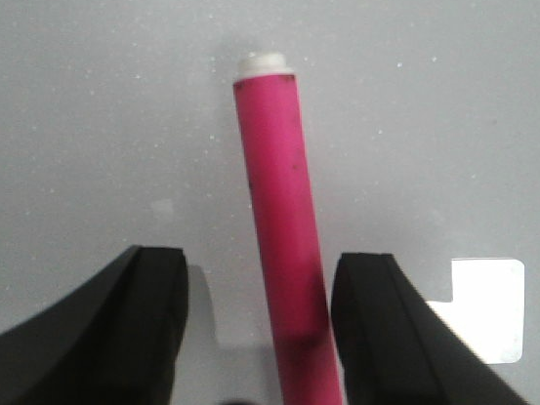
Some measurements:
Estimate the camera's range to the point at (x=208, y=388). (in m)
The depth is 0.137m.
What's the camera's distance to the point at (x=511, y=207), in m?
It's about 0.130m away.
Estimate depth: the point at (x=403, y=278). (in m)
Depth: 0.102m.
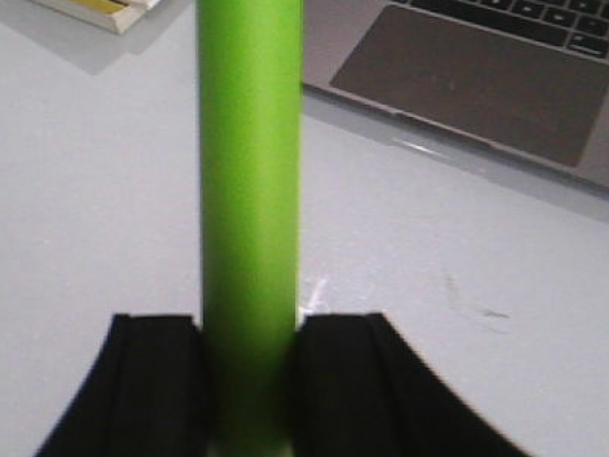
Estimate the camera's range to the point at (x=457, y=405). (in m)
The depth is 0.093m.
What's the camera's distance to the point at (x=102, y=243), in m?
It's about 0.375m away.
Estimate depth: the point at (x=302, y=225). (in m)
Depth: 0.382m.
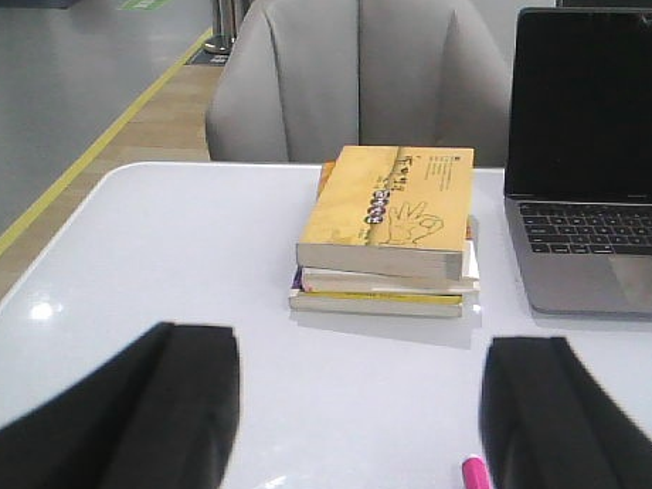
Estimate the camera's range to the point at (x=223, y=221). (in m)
The depth is 0.761m.
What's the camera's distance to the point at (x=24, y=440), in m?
It's about 0.079m away.
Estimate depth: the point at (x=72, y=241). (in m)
Depth: 0.733m.
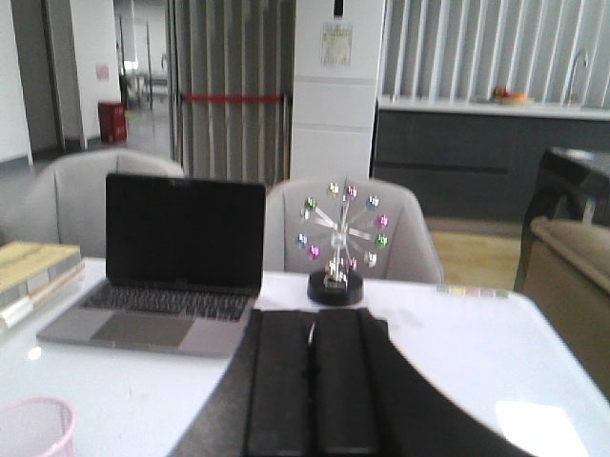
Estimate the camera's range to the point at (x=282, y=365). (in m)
The depth is 0.094m.
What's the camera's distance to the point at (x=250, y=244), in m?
It's about 0.862m away.
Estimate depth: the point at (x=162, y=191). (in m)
Depth: 0.866m.
